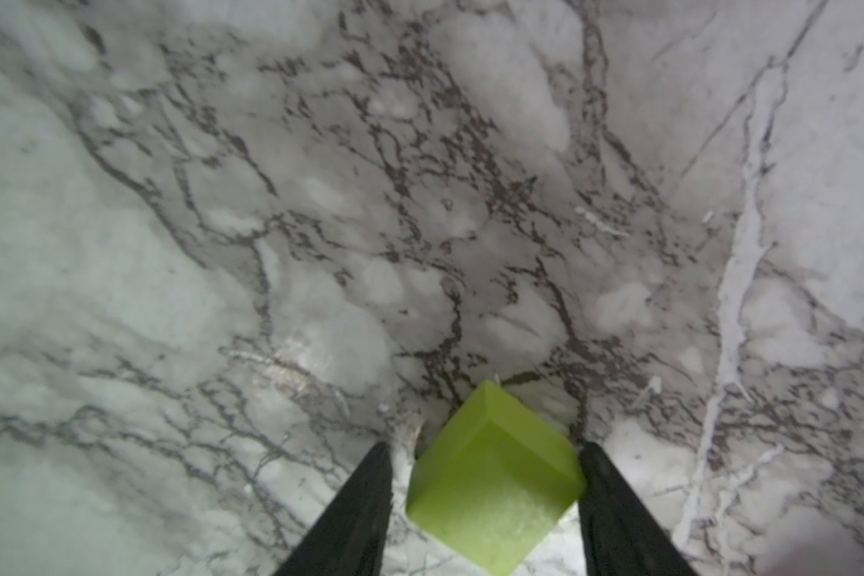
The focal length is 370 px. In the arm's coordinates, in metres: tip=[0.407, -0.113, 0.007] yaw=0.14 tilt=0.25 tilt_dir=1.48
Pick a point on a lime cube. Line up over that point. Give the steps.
Lime cube: pixel (491, 480)
Going straight down, the gripper lands at: (479, 467)
Gap right in the picture ≈ 0.002 m
Gap up in the picture ≈ 0.005 m (measured parallel to the ground, though from here the point appears below the landing spot)
Picture right, in the arm's axes = (cos(yaw), sin(yaw)) = (cos(0.14), sin(0.14)) = (0.990, 0.140)
Picture up, in the arm's axes = (-sin(yaw), cos(yaw)) = (-0.140, 0.990)
Move = gap right × picture right + gap up × picture up = 0.002 × (0.990, 0.140) + 0.005 × (-0.140, 0.990) = (0.001, 0.005) m
Goal = tip + move = (0.407, -0.113) + (0.001, 0.005) = (0.408, -0.108) m
Distance to move = √(0.001² + 0.005²) = 0.005 m
Lined up before the move (within 0.02 m)? 0.005 < 0.02, so yes
